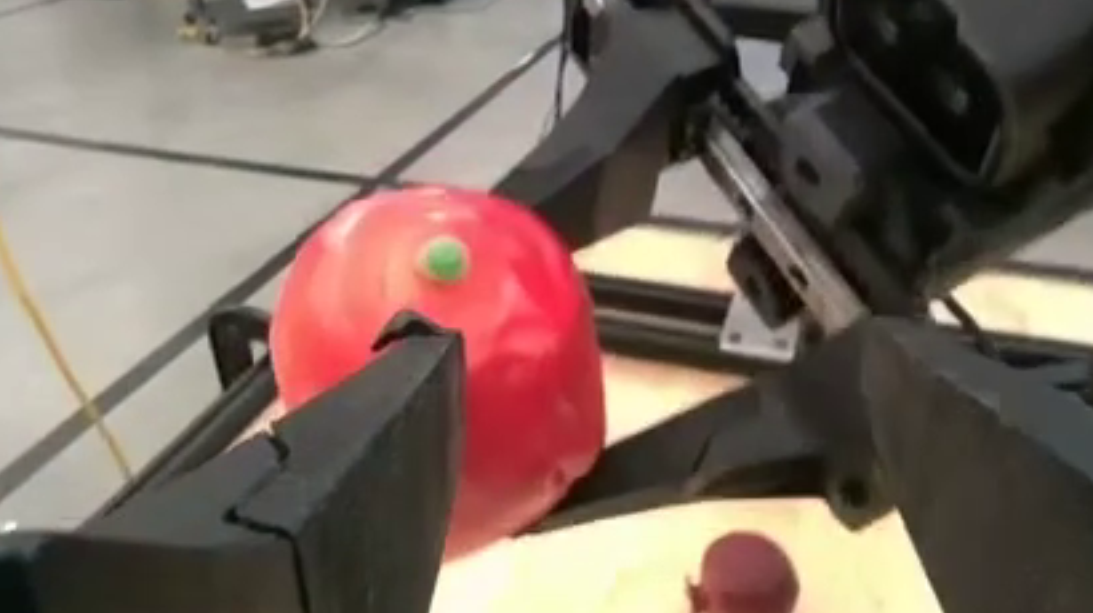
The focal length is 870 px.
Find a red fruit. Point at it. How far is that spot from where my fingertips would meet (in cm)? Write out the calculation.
Where the fingertips would meet: pixel (659, 349), depth ≈ 11.0 cm
Red fruit: pixel (742, 593), depth ≈ 39.6 cm
Forward = object depth − fingertip depth = 39.6 − 11.0 = 28.6 cm
Right of the fingertips ≈ 6.5 cm
Down from the fingertips ≈ 16.3 cm
Straight-line distance = √(forward² + right² + down²) = √(28.6² + 6.5² + 16.3²) = 33.6 cm
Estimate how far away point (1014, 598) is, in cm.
7.6
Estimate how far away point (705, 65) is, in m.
0.18
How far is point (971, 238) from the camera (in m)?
0.16
